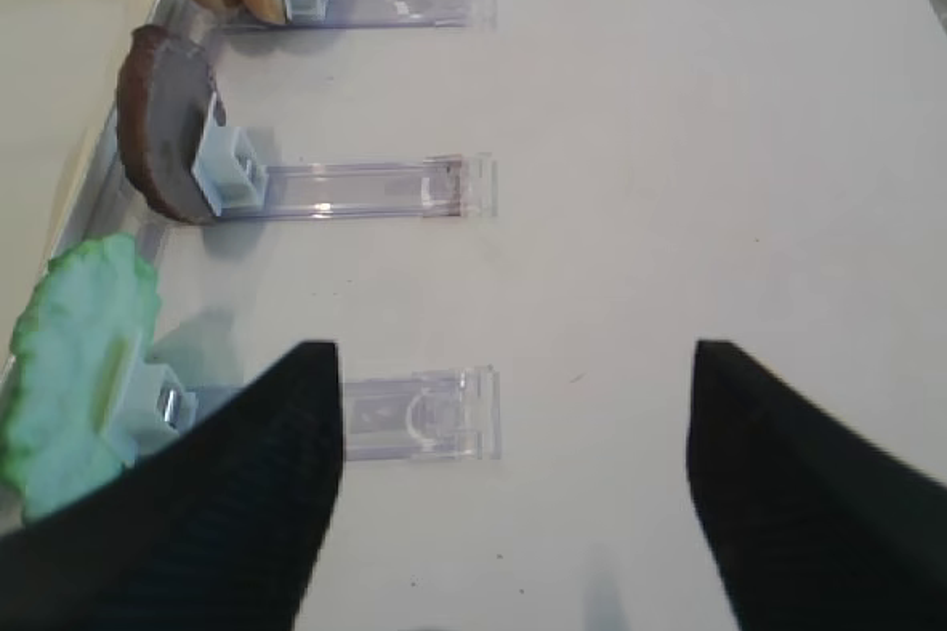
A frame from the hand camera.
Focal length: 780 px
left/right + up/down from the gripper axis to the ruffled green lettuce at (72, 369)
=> 5.8 inches to the left, 2.9 inches down
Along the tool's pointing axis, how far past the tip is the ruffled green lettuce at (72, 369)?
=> approx. 4.9 inches
